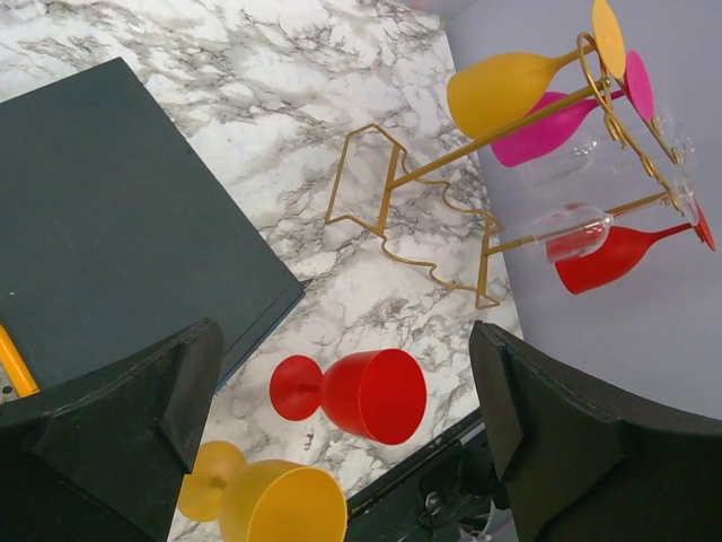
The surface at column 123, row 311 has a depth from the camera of 373 mm.
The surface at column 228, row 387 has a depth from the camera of 467 mm.
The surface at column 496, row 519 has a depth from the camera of 723 mm.
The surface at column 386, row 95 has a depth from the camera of 714 mm.
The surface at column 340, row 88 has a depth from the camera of 648 mm.
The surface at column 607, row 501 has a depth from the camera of 69 mm.
